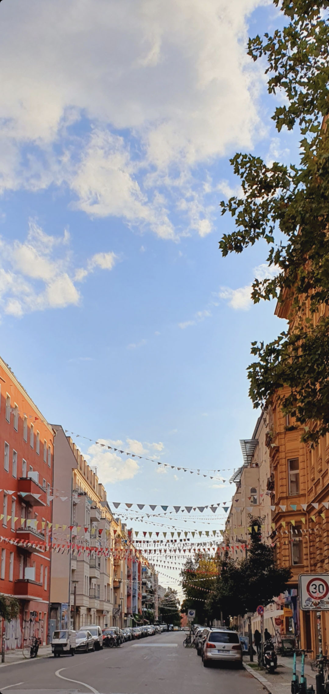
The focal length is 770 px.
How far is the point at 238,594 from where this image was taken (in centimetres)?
3419

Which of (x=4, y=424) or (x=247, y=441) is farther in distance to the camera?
(x=247, y=441)

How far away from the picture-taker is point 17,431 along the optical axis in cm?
4750

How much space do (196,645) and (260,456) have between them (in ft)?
54.5

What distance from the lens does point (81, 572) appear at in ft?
226

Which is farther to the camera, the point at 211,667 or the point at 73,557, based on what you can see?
the point at 73,557

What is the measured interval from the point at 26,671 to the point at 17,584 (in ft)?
62.3

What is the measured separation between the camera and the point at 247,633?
65.8 metres

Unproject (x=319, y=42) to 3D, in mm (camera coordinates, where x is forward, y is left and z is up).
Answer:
(12242, -2472, 4878)

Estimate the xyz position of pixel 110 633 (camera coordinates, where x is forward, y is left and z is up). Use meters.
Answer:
(54.69, 3.88, -20.46)

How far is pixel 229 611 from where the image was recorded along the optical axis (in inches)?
1623

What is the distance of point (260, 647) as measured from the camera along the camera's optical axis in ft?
102

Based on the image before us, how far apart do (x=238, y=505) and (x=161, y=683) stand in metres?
51.6

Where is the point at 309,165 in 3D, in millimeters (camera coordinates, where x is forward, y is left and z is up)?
(11711, -2215, 2779)

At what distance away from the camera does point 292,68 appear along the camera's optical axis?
43.5 feet

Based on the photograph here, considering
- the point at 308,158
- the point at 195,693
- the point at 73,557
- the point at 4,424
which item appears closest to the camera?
the point at 308,158

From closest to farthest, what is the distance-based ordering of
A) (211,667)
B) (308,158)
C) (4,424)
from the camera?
(308,158)
(211,667)
(4,424)

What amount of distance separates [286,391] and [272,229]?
25.7 m

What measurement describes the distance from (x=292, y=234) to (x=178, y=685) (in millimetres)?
14339

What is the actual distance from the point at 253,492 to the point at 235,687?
4274cm

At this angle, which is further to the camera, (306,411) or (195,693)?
(195,693)

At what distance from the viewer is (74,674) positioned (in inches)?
1009

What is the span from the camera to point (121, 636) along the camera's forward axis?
200 feet
